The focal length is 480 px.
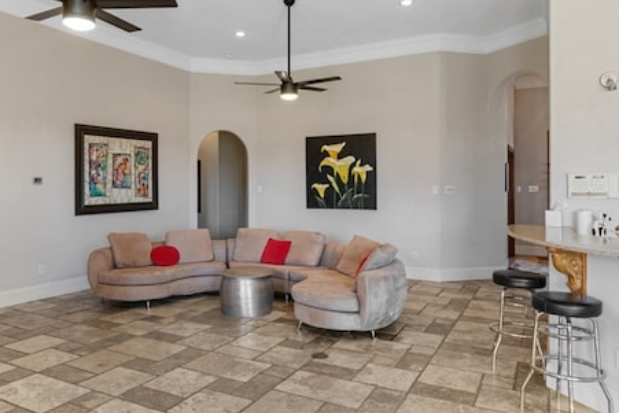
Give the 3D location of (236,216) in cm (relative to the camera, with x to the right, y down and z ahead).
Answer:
(-153, 19, 994)

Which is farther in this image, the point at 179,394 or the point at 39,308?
the point at 39,308

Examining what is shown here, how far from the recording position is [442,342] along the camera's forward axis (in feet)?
14.9

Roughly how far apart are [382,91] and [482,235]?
262 cm

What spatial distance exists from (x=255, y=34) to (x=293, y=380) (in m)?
4.91

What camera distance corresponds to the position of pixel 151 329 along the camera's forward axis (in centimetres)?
472

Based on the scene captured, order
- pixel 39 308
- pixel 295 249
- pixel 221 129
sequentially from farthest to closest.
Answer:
pixel 221 129, pixel 295 249, pixel 39 308

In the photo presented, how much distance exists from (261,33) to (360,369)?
189 inches

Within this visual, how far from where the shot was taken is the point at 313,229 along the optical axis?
7890mm

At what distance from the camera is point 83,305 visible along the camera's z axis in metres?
5.55

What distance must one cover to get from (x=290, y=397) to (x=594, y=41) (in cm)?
336

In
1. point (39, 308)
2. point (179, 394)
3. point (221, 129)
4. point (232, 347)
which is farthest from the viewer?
point (221, 129)

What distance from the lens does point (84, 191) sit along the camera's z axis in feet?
20.2

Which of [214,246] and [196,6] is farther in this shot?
[214,246]

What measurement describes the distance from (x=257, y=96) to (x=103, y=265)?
4073mm

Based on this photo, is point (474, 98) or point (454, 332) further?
point (474, 98)

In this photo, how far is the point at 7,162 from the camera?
529 centimetres

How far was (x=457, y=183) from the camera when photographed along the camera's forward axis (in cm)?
718

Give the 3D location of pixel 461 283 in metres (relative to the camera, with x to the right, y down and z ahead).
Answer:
(2.14, 1.08, 7.04)

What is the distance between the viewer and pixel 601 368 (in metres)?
3.29

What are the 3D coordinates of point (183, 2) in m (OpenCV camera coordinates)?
(-1.49, -2.41, 5.43)

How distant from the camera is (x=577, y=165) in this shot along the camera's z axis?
3715 millimetres

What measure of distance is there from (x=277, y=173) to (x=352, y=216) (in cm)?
150
